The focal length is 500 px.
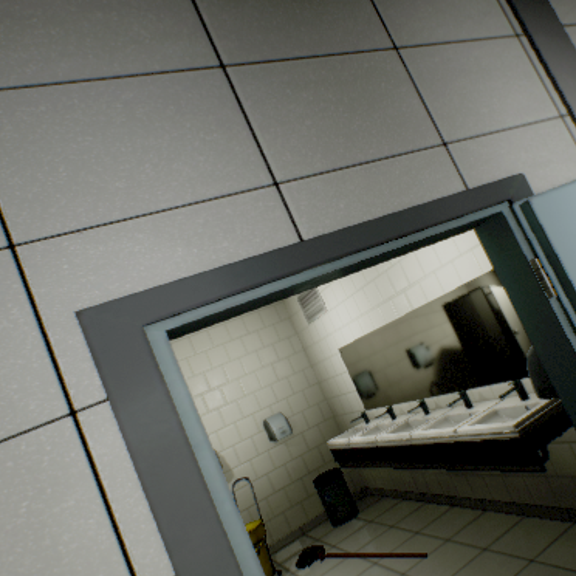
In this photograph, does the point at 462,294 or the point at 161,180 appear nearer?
the point at 161,180

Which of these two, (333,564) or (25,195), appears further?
(333,564)

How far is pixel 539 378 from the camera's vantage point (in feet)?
7.35

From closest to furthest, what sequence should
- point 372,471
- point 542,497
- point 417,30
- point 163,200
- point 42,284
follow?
1. point 42,284
2. point 163,200
3. point 417,30
4. point 542,497
5. point 372,471

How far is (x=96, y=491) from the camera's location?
1.32 m

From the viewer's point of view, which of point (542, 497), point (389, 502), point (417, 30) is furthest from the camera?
point (389, 502)

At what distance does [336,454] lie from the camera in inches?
219

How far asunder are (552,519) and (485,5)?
3555 mm

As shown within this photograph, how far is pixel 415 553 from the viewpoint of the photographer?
395 cm

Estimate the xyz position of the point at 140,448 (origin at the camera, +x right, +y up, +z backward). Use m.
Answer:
(-0.38, -0.42, -1.36)

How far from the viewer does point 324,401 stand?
6.79m

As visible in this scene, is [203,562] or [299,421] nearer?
[203,562]

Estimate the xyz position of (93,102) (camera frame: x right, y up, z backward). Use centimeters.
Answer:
(-60, 59, -165)

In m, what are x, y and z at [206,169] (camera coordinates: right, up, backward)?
(-0.26, 0.39, -1.69)

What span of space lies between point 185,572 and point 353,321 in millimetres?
4238

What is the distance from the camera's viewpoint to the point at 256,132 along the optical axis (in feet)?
5.89

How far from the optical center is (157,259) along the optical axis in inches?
61.0

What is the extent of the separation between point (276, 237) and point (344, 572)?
4000mm

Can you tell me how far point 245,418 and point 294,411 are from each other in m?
0.67

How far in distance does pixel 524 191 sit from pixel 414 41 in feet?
2.76

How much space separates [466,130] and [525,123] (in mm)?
385

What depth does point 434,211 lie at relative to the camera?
1905 millimetres

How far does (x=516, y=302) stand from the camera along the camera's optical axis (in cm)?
213
